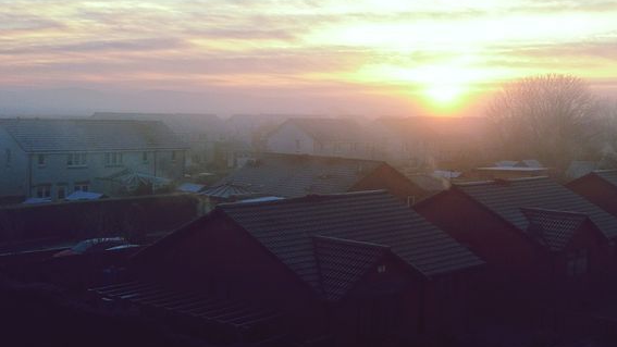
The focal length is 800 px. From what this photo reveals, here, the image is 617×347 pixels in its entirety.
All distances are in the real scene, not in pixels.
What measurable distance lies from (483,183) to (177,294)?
1611cm

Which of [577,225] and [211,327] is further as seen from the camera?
[577,225]

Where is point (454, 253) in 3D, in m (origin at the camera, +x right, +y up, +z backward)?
(5.33, -2.93, -28.50)

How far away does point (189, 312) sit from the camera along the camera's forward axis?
25541mm

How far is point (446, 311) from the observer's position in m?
27.5

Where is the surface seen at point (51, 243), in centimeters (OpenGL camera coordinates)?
(-1421, -390, -4664)

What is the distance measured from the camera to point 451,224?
116ft

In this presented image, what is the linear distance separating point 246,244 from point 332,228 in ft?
11.0

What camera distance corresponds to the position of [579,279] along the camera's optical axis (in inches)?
1310

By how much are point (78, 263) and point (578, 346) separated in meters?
23.1

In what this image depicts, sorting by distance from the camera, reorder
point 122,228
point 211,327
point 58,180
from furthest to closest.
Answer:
1. point 58,180
2. point 122,228
3. point 211,327

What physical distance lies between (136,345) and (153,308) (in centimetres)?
271

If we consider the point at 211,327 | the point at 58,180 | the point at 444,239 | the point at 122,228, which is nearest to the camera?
the point at 211,327

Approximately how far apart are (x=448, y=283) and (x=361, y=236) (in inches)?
137

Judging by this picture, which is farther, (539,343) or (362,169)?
(362,169)

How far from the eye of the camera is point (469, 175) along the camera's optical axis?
61.6 m

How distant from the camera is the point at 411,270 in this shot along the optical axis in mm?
25767

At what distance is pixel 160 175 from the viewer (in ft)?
226

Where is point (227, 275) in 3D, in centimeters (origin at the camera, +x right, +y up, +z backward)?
(-258, -337, -2677)

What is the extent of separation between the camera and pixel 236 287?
26.5 metres

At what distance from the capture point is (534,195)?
37.6m

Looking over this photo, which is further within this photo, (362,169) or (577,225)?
(362,169)

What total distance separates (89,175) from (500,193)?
38.2m
